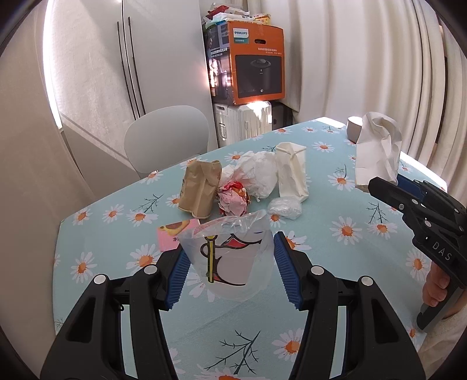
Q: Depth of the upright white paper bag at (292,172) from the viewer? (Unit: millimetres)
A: Around 269 millimetres.
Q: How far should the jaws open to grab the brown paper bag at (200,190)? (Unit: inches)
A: Probably around 2.1 inches.
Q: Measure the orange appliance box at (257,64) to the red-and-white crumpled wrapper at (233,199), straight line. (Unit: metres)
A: I'd say 0.996 metres.
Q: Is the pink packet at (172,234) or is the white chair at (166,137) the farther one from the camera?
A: My answer is the white chair.
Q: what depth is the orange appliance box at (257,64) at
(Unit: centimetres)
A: Approximately 87.6 centimetres.
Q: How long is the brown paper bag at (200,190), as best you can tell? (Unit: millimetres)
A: Looks like 82 millimetres.
